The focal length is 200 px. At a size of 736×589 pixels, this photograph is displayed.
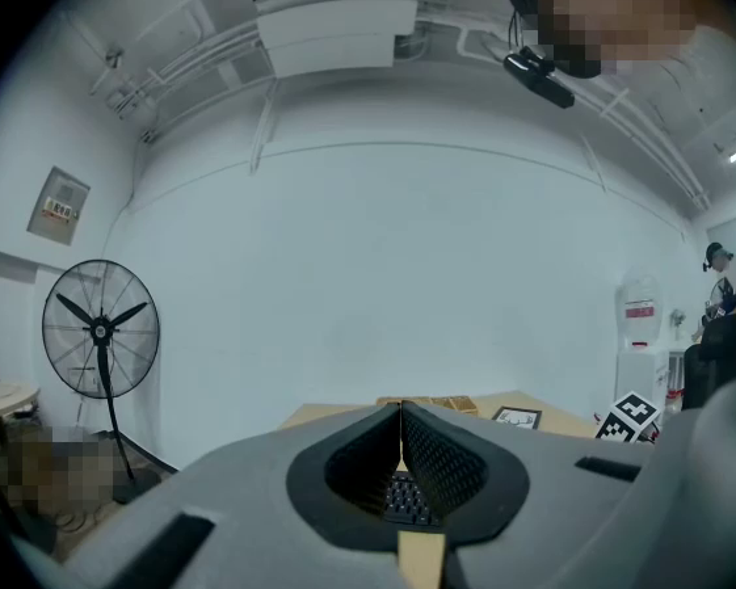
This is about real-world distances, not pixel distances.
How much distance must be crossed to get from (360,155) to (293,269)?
2.369 ft

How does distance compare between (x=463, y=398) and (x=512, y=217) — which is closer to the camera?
(x=463, y=398)

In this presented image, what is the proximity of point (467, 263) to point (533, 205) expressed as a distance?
0.605m

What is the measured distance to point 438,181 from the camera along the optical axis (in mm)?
918

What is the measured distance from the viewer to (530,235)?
32.63 inches

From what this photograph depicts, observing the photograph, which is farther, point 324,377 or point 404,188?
point 404,188

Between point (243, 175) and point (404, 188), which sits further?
point (243, 175)

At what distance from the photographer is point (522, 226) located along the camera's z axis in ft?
2.758

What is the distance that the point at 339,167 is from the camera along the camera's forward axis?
981 millimetres

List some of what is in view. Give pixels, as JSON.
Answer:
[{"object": "standing fan", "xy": [97, 331]}]

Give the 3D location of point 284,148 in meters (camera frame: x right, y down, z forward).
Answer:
(-0.536, -0.898, 1.050)

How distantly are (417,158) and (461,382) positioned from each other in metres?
1.168

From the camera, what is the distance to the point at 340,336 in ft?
2.729

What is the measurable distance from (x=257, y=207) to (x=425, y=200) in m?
0.885

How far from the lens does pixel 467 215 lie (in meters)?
0.874

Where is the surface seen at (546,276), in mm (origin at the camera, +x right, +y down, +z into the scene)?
(913, -107, 786)

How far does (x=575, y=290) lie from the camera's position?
754 millimetres

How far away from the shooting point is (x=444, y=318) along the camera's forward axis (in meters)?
0.804
